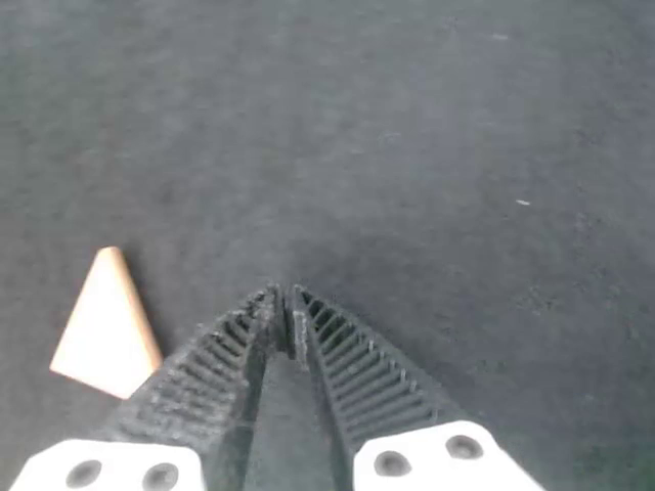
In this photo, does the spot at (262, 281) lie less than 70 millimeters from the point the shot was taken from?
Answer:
Nope.
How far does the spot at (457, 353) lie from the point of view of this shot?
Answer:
Approximately 134 millimeters.
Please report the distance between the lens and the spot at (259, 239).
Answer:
The depth is 133 millimeters.
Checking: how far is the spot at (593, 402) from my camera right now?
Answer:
135 millimeters, roughly.
